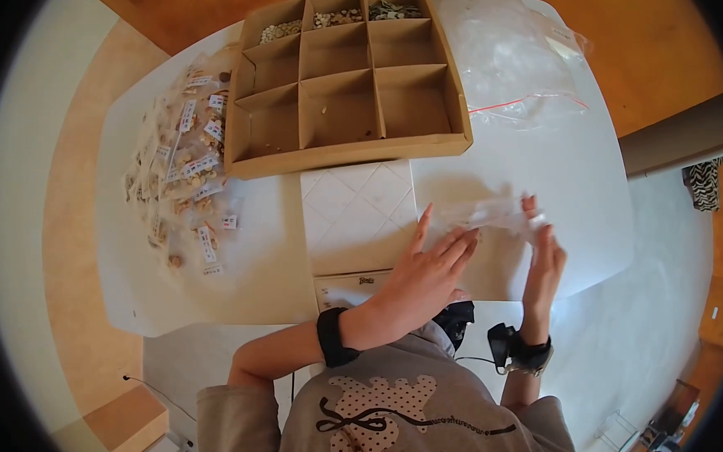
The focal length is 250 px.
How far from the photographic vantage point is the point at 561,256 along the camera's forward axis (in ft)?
0.716

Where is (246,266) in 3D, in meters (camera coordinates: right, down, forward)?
(-0.160, 0.057, 0.326)

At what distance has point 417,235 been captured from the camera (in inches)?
10.55

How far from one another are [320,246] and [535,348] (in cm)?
30.1

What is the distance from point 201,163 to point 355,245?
8.92 inches

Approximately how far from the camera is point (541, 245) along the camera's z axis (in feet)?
0.737

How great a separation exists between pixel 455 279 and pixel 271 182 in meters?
0.266

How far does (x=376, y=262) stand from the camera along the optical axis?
0.936ft

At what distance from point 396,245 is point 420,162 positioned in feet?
0.374

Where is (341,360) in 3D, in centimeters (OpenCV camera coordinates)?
(-2.0, 13.1, 22.1)

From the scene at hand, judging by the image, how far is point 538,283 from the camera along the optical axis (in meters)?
0.224

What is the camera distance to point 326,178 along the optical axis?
291 millimetres

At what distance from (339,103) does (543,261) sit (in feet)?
1.044

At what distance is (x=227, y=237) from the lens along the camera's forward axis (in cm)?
31.9

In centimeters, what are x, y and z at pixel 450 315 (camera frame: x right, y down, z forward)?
(17.4, 18.0, 46.1)

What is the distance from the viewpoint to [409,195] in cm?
28.1

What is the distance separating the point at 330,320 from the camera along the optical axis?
0.239 metres

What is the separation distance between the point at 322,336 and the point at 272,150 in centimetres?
24.4
